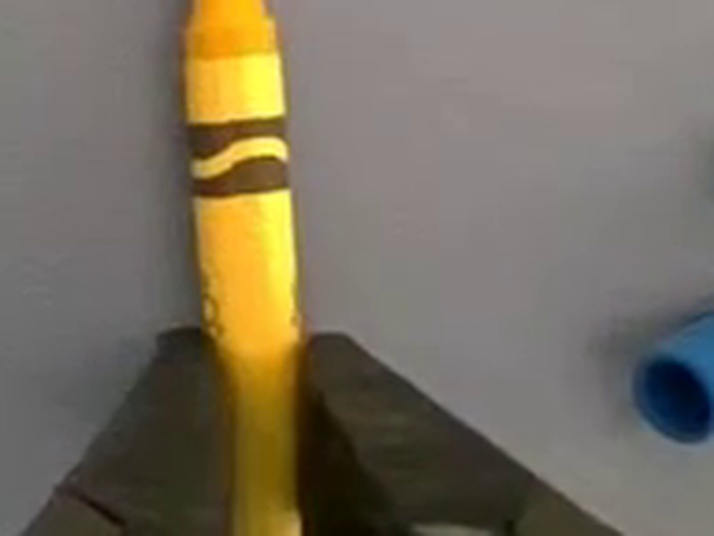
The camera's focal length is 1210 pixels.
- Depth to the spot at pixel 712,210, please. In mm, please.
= 128
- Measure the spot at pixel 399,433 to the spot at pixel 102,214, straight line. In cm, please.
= 3
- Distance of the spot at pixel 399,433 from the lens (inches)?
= 3
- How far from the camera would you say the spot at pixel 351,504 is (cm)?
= 8
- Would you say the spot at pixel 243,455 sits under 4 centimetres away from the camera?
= Nope
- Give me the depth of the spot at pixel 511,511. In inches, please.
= 3
